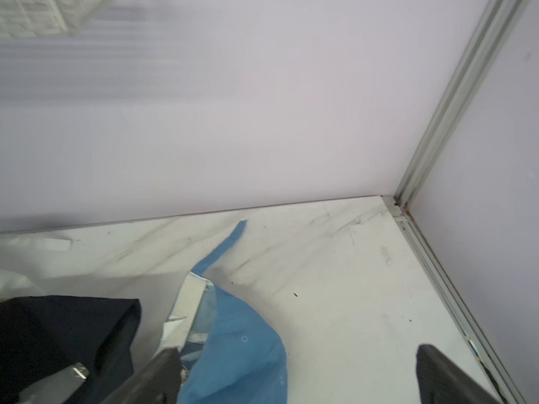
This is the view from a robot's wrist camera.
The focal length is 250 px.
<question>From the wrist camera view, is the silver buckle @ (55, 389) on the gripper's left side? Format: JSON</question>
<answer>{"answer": true}</answer>
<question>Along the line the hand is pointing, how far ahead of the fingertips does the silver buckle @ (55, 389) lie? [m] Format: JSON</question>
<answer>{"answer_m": 0.098}</answer>
